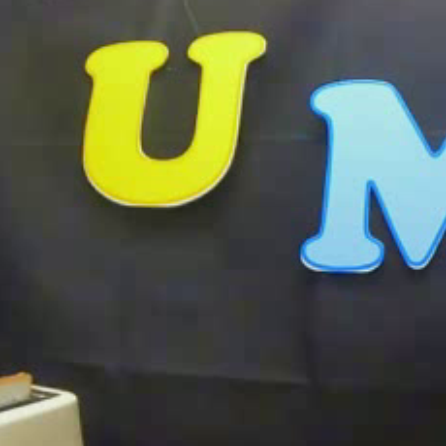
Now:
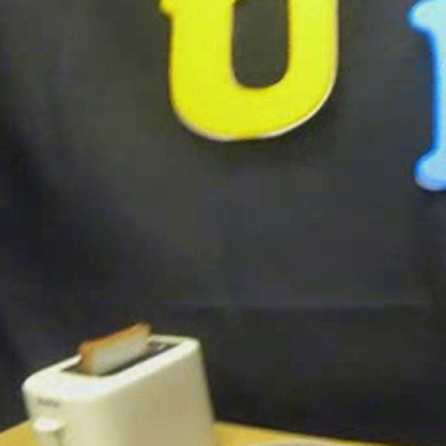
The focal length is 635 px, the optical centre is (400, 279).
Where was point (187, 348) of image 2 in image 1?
[65, 399]
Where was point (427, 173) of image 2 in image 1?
[311, 255]
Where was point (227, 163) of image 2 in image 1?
[128, 228]
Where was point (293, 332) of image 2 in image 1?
[171, 396]
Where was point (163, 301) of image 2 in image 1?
[54, 355]
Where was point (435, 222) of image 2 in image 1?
[316, 302]
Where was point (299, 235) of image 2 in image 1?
[184, 303]
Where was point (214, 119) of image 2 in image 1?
[119, 184]
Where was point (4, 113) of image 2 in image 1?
out of view
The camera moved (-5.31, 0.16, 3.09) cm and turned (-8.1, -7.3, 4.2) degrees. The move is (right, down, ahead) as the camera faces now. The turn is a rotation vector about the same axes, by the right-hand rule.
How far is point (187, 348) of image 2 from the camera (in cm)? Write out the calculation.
Same point in image 1: (65, 399)
Lens distortion: too large to triangulate
Estimated depth ≈ 69.3 cm
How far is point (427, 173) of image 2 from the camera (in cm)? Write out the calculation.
Same point in image 1: (311, 255)
Lens distortion: too large to triangulate
Estimated depth ≈ 77.8 cm
